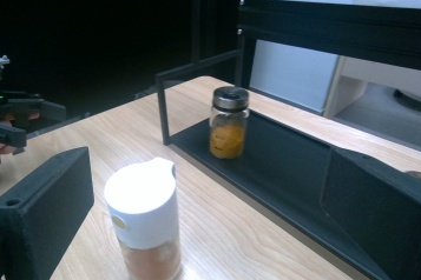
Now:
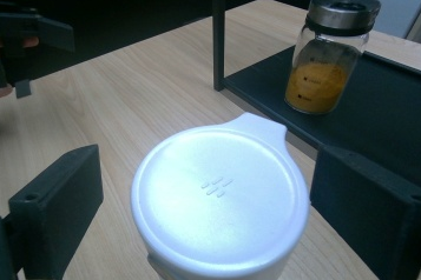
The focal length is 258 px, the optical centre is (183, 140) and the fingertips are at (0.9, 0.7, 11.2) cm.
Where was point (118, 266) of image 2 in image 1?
[96, 263]
